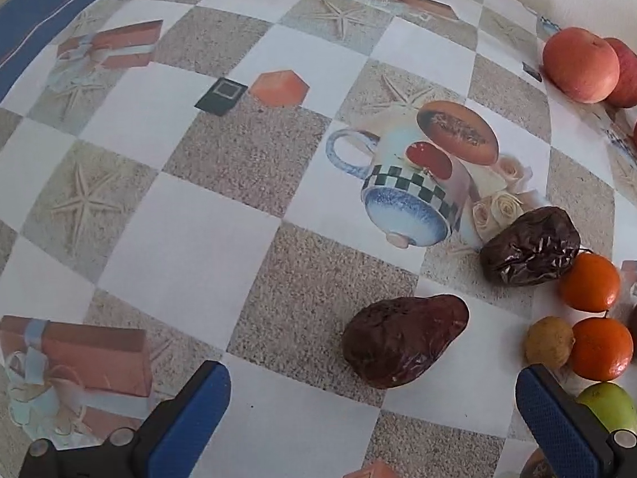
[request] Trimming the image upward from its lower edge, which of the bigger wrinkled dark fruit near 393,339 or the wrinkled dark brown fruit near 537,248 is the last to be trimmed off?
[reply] the wrinkled dark brown fruit
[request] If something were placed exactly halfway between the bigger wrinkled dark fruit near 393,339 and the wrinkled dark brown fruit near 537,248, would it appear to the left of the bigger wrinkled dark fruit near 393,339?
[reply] no
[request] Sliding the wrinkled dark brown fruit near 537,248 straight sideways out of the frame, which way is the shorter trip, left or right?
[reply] right
